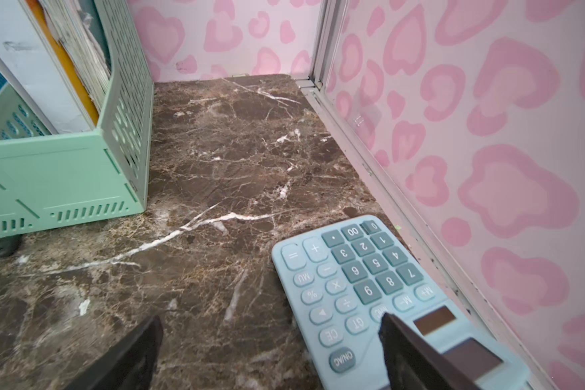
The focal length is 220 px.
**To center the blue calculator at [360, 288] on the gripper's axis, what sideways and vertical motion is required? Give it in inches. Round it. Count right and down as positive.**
+3, +2

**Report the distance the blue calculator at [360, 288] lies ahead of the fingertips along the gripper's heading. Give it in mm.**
69

